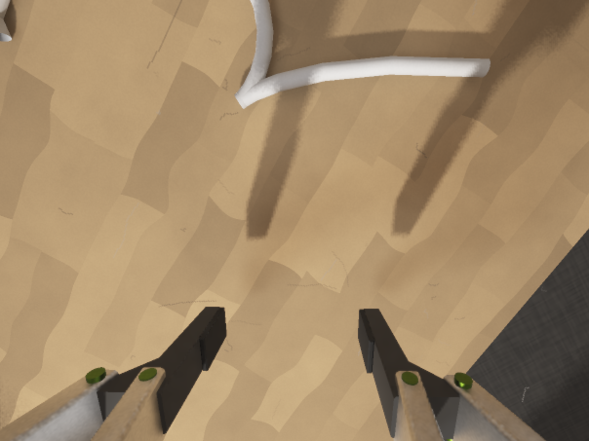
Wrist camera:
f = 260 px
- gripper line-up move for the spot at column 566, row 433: Right: 0.164 metres, down: 0.090 metres.
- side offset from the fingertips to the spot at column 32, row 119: Left: 0.121 metres.
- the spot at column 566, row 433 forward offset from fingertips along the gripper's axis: 0.023 metres.
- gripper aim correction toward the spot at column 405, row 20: Right: 0.049 metres, up: 0.130 metres.
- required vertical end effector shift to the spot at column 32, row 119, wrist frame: Up: 0.090 metres.
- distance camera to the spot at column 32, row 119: 0.122 metres.
